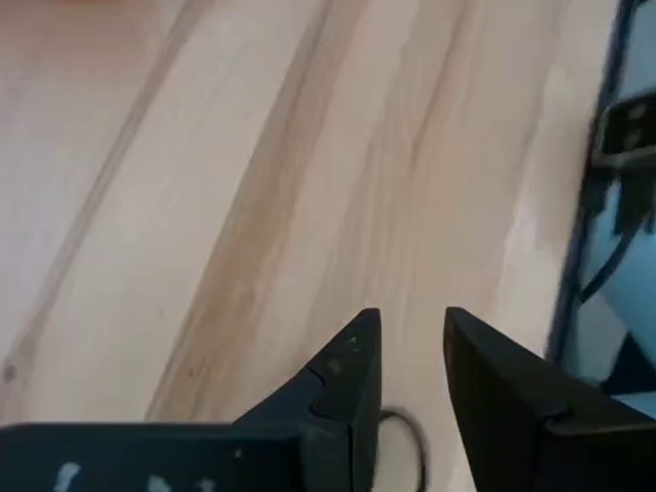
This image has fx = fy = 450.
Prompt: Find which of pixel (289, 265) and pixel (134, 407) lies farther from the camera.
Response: pixel (289, 265)

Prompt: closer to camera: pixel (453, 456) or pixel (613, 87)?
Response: pixel (453, 456)

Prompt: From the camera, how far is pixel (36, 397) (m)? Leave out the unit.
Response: 0.149

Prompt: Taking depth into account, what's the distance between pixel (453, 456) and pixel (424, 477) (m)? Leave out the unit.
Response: 0.018

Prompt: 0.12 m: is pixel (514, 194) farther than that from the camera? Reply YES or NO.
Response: YES.

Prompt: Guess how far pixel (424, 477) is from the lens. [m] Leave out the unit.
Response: 0.199

